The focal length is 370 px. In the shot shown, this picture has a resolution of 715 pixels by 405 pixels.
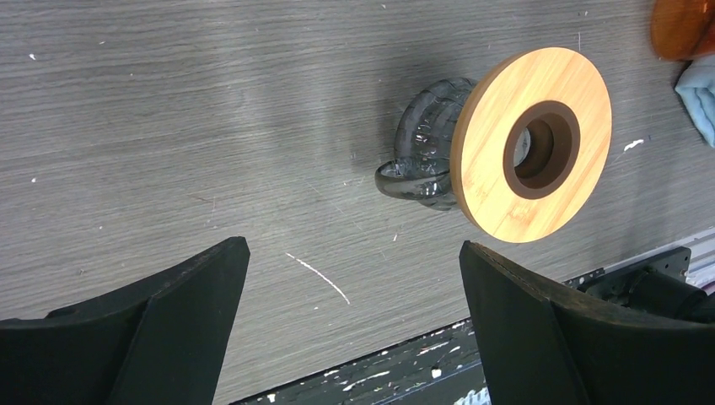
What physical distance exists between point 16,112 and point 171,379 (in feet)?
0.719

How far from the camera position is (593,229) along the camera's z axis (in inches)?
16.74

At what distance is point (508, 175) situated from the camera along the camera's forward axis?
216 millimetres

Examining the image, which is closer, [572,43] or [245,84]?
[245,84]

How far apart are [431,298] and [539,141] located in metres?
0.188

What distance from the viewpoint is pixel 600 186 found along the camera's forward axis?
1.345 feet

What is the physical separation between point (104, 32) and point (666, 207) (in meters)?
0.615

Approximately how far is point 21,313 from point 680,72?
64.9 centimetres

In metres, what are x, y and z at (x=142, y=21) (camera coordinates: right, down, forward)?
(-0.132, -0.112, 0.221)

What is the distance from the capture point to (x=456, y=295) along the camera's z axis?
1.234ft

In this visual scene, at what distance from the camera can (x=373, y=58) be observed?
0.278 metres

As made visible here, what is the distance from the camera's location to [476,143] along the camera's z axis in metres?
0.203

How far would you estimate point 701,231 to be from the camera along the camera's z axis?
510 mm

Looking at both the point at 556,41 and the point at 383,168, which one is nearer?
the point at 383,168

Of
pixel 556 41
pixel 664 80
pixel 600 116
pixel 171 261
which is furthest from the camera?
pixel 664 80

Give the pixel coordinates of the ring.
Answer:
(533, 144)

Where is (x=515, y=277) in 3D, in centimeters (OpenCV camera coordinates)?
(4.4, 2.0, 10.0)

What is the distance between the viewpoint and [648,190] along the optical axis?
443 mm
